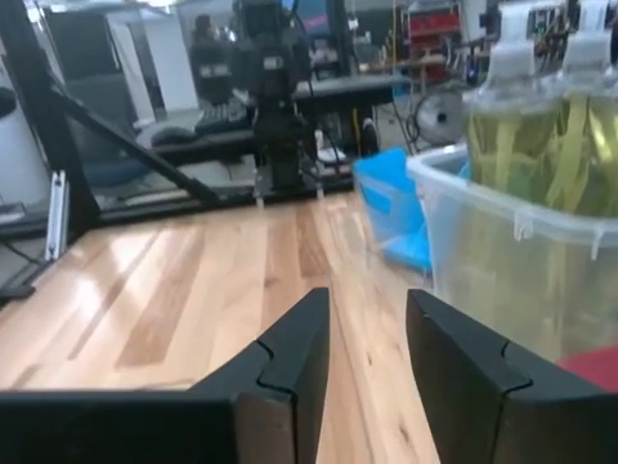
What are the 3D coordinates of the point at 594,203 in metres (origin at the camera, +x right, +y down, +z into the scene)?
(0.199, -0.020, 0.285)

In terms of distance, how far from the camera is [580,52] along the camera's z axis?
28.6 centimetres

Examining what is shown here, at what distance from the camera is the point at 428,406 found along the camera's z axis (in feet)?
0.294

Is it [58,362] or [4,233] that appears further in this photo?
[4,233]

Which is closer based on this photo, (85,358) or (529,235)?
(529,235)

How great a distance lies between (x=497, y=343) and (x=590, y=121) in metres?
0.279

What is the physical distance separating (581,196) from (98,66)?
3.762m

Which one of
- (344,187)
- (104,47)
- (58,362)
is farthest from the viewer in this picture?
(104,47)

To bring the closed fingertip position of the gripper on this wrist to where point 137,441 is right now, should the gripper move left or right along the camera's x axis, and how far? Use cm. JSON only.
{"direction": "left", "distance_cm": 3.0}

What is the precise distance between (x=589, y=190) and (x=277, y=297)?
30.2cm

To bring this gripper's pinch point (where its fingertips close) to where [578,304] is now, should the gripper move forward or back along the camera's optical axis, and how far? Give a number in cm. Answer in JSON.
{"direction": "forward", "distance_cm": 13.9}

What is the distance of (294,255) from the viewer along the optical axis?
53.2cm

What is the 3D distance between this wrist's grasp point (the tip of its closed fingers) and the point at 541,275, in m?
0.194

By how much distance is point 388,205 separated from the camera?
0.469m

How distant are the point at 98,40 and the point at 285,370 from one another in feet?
12.846

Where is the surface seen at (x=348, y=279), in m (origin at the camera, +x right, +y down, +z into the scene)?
(0.044, 0.051, 0.462)

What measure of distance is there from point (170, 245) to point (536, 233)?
19.87 inches

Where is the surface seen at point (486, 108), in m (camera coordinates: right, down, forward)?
(0.125, -0.087, 0.293)

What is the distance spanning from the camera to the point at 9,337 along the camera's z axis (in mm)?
462

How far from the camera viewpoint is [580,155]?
11.28 inches

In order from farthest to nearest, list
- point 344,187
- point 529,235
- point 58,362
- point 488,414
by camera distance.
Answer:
point 344,187
point 58,362
point 529,235
point 488,414

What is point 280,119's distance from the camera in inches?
27.86

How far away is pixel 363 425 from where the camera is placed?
0.275 metres

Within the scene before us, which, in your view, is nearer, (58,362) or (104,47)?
(58,362)

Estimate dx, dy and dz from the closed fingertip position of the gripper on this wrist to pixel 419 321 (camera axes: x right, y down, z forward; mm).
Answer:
(10, 1, -14)

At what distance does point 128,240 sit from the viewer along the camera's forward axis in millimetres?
661

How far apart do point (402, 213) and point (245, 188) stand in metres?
0.351
